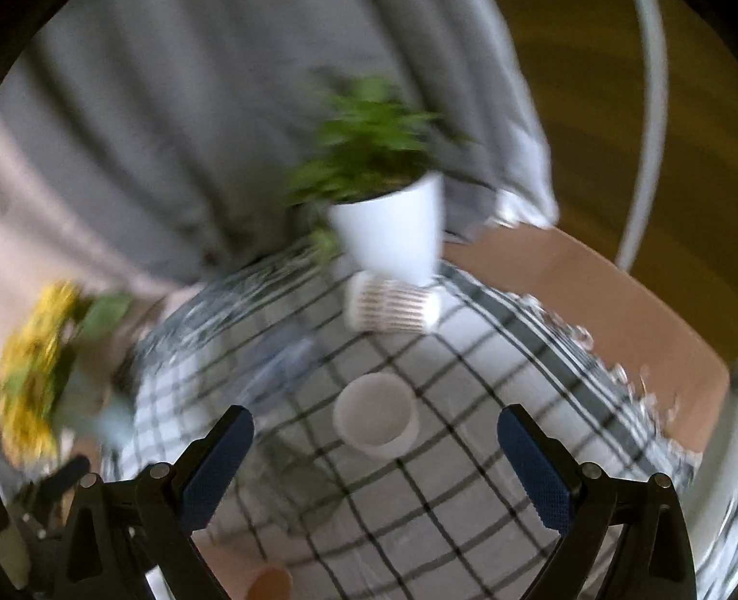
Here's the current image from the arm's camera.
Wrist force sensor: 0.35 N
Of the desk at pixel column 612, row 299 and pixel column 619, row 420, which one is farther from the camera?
The desk at pixel column 612, row 299
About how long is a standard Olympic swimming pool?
A standard Olympic swimming pool is 50 metres long.
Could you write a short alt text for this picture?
A robot gripper reaches over a checked tablecloth with cups and a leafy plant in a white pot.
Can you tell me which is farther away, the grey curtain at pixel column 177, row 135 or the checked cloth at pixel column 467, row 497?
The grey curtain
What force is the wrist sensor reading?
The wrist force sensor reads 0.35 N.
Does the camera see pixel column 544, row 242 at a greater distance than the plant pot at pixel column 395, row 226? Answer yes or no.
Yes
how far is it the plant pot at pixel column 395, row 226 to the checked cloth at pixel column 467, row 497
27.5 centimeters
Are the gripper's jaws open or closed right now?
The gripper's jaws are open.
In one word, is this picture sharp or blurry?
Blurry
